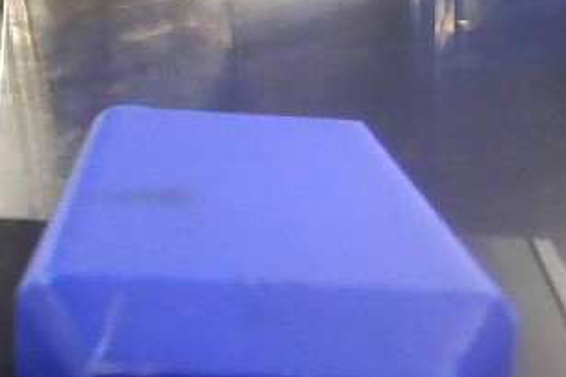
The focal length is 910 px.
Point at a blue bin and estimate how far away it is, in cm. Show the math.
Position in the image: (252, 315)
Edges: (17, 343), (511, 345)
Size in pixels = √((511 - 17)² + (345 - 343)²) = 494 px
True size ≈ 4.1 cm
Distance from the camera = focal length · true size / size in pixels = 910 · 4.1 / 494 = 7.6 cm
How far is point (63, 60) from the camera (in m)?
0.482
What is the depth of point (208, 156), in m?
0.116
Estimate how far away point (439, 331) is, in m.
0.074
